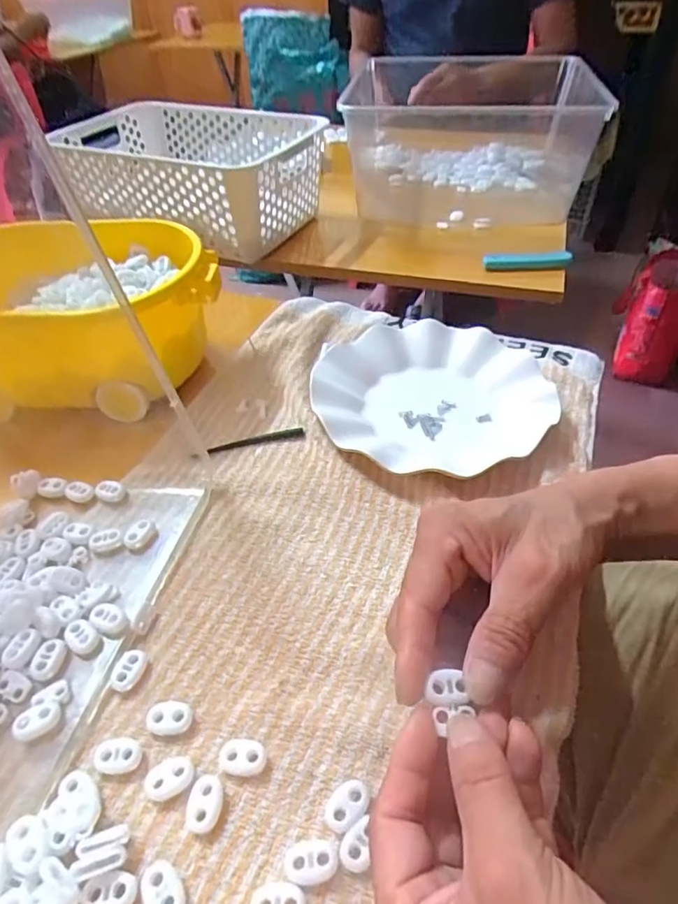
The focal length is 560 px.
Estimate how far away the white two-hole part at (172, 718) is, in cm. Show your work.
Endpoints: (145, 718), (192, 718)
Physical span ≈ 2.4 cm
Span in pixels = 192 − 145 = 47 px
Distance from the camera = focal length × physical span ÷ span in pixels = 560 × 2.4 ÷ 47 = 28.6 cm
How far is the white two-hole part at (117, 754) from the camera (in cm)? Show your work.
Endpoints: (93, 756), (142, 756)
Physical span ≈ 2.4 cm
Span in pixels = 142 − 93 = 49 px
Distance from the camera = focal length × physical span ÷ span in pixels = 560 × 2.4 ÷ 49 = 27.4 cm
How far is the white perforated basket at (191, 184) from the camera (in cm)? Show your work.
Endpoints: (47, 139), (321, 166)
Physical span ≈ 35.3 cm
Span in pixels = √((321 − 47)² + (166 − 139)²) = 275 px
Distance from the camera = focal length × physical span ÷ span in pixels = 560 × 35.3 ÷ 275 = 71.9 cm
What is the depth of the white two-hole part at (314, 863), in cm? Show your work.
Endpoints: (283, 863), (338, 863)
Physical span ≈ 2.4 cm
Span in pixels = 338 − 283 = 55 px
Distance from the camera = focal length × physical span ÷ span in pixels = 560 × 2.4 ÷ 55 = 24.4 cm
